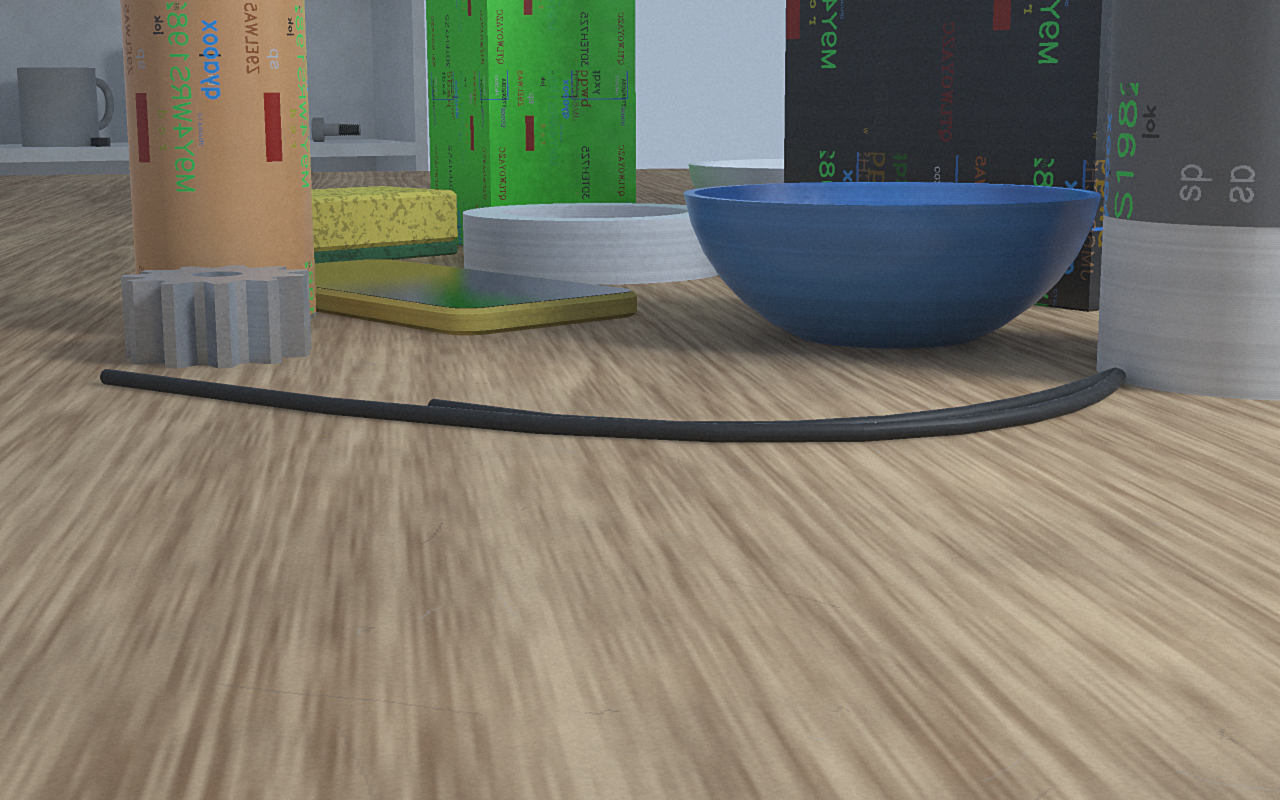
The gear at 216,316 and the bowl at 890,255 are 17.7 cm apart.
Of the two, the point at 1079,25 and the bowl at 890,255, the farther is the point at 1079,25.
The point at 329,762 appears at a camera distance of 18.1 cm.
The 3D distance between the point at 1160,162 and the point at 1079,25 comes to 15.7 cm.
The gear at 216,316 is at a depth of 44.0 cm.
